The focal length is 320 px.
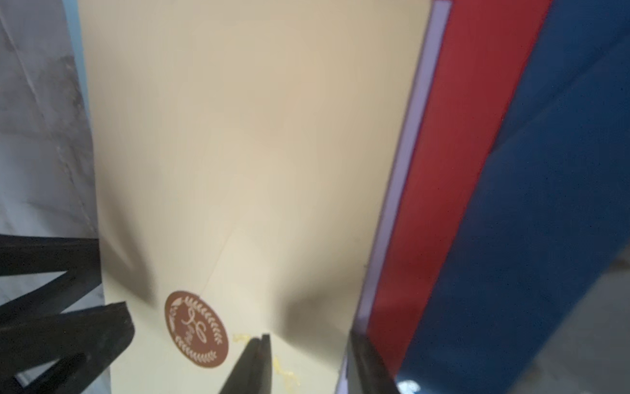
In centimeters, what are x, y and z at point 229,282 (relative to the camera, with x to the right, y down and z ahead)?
(-2.7, 2.4, 10.3)

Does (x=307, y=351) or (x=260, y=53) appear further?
(x=307, y=351)

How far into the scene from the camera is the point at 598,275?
0.07 m

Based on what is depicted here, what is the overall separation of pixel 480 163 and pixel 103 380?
227 mm

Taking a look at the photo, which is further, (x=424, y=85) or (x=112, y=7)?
(x=112, y=7)

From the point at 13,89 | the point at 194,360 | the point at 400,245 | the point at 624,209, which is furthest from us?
the point at 13,89

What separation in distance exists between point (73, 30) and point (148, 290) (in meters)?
0.10

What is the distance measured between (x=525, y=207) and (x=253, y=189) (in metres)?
0.07

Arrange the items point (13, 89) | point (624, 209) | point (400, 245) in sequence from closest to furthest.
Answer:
point (624, 209), point (400, 245), point (13, 89)

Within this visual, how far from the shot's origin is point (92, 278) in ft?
0.46

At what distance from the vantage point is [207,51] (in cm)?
8.3

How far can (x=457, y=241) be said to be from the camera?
79 mm

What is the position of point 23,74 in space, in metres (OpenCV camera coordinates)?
(-0.132, -0.052, 0.141)

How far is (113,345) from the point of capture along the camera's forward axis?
11.1 cm

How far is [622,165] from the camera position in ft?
0.20

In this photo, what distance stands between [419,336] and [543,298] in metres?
0.03

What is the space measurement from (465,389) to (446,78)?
0.07 m

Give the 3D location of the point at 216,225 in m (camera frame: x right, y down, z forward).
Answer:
(-0.030, 0.007, 0.098)

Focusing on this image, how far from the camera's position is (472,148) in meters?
0.07

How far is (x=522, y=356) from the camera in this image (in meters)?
0.08

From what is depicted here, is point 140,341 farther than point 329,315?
Yes

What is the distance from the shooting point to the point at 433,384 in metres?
0.10

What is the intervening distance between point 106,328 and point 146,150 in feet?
0.18
